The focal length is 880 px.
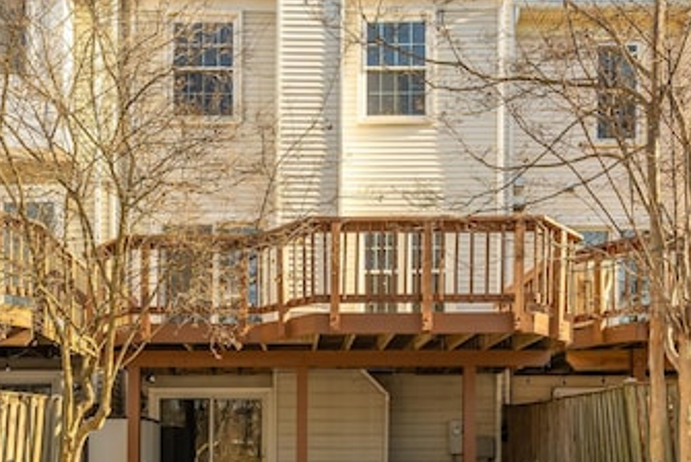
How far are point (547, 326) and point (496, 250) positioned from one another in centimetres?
271

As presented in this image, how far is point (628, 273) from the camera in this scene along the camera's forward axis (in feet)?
31.7

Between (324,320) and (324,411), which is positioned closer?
(324,320)

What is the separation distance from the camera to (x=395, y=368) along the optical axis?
11050mm

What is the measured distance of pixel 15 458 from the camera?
8.28 m

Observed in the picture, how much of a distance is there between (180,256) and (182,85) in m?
1.79

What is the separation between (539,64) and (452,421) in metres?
6.51

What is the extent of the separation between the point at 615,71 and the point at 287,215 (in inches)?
217

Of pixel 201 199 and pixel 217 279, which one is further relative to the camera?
pixel 201 199

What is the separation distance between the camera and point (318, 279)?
10.3 m

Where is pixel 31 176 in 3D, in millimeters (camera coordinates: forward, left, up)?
(8735, 3106, 539)

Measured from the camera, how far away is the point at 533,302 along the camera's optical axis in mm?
9302

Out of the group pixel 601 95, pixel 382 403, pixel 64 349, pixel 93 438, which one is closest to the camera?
pixel 601 95

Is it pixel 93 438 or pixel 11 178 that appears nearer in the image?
pixel 11 178

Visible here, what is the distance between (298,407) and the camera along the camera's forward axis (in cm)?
1062

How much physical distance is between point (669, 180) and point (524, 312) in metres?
1.98

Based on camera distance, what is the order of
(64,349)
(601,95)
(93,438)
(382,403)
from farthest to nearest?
(382,403) > (93,438) > (64,349) > (601,95)

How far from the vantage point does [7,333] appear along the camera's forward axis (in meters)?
9.71

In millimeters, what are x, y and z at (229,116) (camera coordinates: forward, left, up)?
(11584, 1513, 1493)

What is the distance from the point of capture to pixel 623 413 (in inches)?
303

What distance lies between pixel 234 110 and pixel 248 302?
314cm

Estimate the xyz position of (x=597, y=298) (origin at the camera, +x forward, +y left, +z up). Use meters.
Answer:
(10.07, -2.86, -0.77)

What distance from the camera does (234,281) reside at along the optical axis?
9.50 m
